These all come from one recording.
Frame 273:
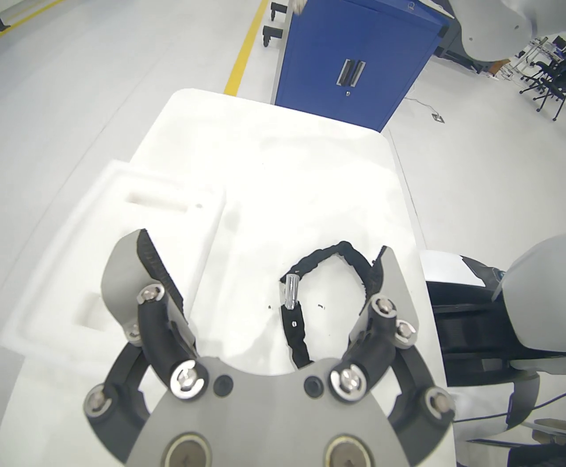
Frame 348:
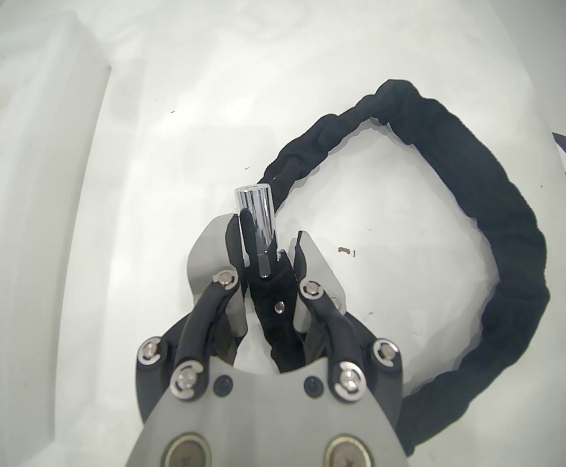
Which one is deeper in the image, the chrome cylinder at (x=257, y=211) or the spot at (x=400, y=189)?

The spot at (x=400, y=189).

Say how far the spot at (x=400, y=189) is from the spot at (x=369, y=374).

Close to 0.13 m.

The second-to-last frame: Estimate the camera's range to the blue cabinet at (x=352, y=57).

It's 0.89 m away.

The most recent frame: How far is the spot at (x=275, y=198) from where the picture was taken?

0.13 m from the camera.

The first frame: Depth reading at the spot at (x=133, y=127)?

The camera is 1.27 m from the spot at (x=133, y=127).

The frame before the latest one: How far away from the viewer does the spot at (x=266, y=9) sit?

That's 2.70 m.

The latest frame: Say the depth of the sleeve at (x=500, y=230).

Looks like 0.13 m.

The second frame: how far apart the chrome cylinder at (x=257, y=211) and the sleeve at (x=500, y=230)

About 0.16 m apart.

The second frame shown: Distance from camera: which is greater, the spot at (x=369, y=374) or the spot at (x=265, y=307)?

The spot at (x=265, y=307).

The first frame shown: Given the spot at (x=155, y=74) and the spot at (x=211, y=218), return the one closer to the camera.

Closer: the spot at (x=211, y=218)

